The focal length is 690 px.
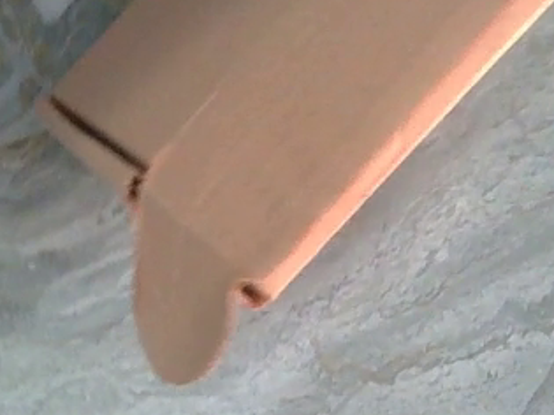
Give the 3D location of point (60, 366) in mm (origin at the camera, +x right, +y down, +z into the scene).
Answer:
(-74, 55, 228)

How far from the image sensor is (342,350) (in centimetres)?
26.1

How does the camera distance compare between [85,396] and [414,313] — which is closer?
[85,396]

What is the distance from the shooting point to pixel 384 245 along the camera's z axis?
0.855ft

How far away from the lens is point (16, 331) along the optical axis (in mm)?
222

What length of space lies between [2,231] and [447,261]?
0.163 metres

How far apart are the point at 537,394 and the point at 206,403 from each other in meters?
0.140

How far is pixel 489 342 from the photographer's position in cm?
28.1

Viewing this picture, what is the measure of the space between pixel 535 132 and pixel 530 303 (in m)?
0.067

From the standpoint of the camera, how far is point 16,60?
0.696ft

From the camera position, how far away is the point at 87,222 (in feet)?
0.739

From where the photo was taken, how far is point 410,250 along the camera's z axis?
0.264m

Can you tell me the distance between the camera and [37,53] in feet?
0.702

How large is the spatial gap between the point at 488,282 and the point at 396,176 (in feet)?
0.192

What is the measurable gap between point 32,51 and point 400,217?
141mm

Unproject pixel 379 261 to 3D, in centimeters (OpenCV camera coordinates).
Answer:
(3.7, 2.0, 26.1)

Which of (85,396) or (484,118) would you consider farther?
(484,118)

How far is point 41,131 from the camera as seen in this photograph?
0.217 metres

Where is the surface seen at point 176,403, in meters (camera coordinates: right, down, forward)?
(-0.036, 0.071, 0.243)
